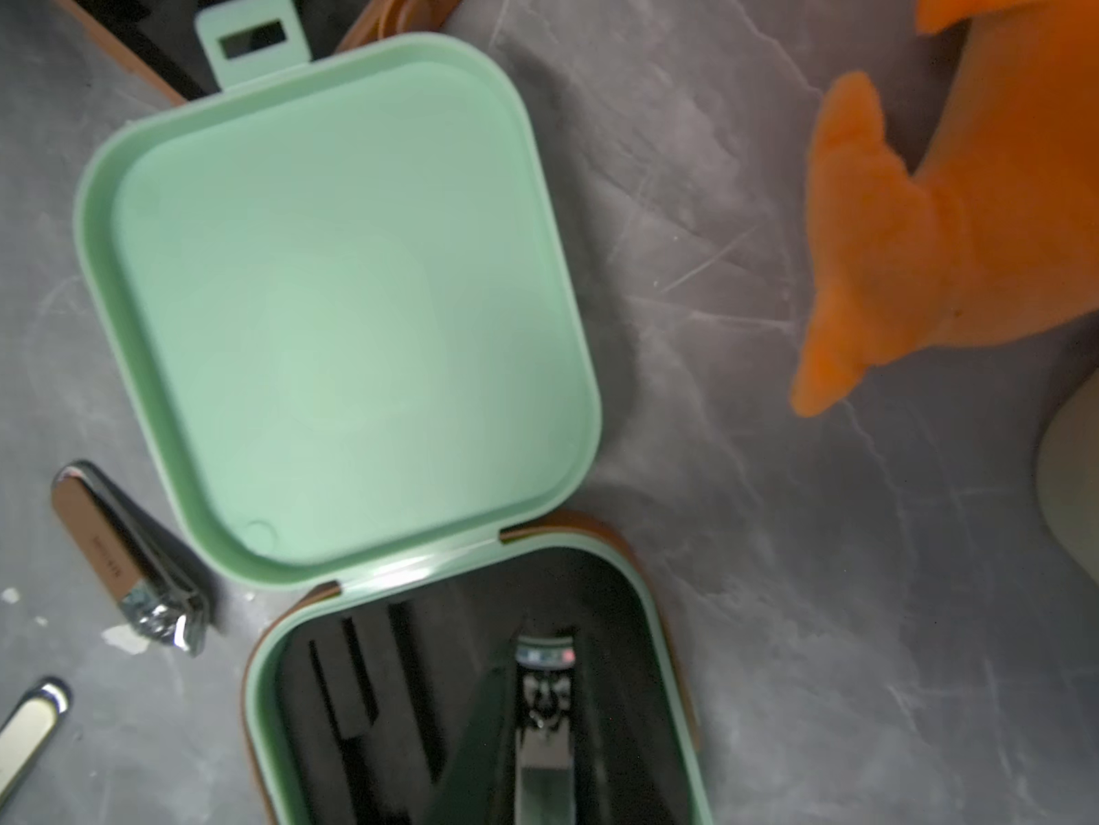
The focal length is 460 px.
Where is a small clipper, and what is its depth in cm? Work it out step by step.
Pixel: (161, 599)
Edges: (55, 476), (200, 649)
Span in pixels = √((200 - 55)² + (649 - 476)²) = 226 px
True span ≈ 6.4 cm
Depth = focal length · true span / span in pixels = 460 · 6.4 / 226 = 13.0 cm
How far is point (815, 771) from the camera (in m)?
0.137
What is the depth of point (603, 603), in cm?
12.4
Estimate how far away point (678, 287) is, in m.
0.132
